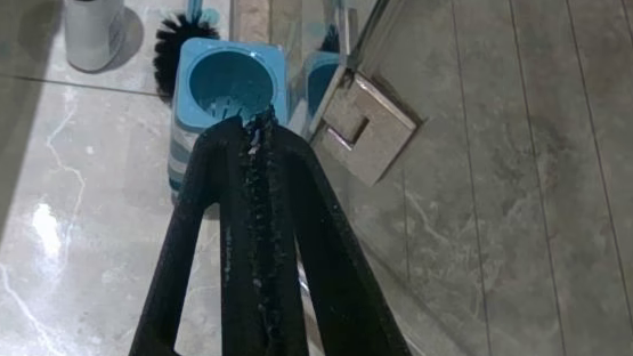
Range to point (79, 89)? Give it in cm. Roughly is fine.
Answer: ~82 centimeters
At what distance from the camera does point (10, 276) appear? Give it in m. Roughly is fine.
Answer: ~0.70 meters
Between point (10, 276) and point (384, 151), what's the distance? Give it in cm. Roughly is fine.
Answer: ~41 centimeters
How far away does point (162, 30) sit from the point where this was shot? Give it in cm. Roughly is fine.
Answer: ~85 centimeters
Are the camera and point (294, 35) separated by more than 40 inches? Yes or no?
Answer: No
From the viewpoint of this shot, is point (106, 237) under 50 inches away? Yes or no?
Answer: Yes
